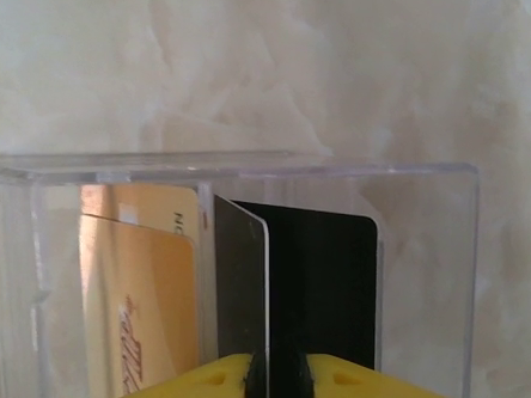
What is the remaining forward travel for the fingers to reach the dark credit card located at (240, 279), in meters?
0.012 meters in the pointing direction.
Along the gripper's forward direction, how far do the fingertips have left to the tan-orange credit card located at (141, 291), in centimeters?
2.5 centimeters in the pointing direction.
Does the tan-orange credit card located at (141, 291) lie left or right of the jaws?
Left for the tan-orange credit card located at (141, 291).
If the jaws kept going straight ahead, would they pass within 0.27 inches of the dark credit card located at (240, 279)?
nope
